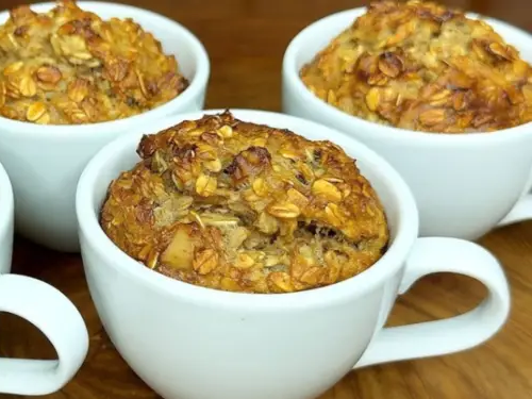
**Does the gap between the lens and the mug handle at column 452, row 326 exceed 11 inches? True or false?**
True

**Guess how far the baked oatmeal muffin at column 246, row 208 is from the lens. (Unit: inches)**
15.4 inches

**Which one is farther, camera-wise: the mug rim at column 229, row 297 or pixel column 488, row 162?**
Pixel column 488, row 162

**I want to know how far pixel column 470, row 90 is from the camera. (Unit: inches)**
17.5 inches

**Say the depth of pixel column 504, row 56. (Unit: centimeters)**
45.3 centimeters

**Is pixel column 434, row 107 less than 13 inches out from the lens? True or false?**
False

